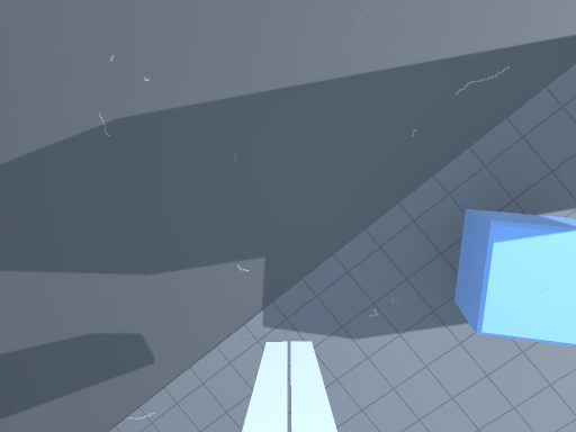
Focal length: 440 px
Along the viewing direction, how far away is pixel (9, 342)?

16.9 cm.

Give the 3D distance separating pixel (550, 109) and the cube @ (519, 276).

Roughly 5.4 cm.

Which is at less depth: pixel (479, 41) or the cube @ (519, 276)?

The cube @ (519, 276) sits closer.

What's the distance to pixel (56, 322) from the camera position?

16.5 cm from the camera.

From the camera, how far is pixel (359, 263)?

The camera is 14.3 cm from pixel (359, 263).

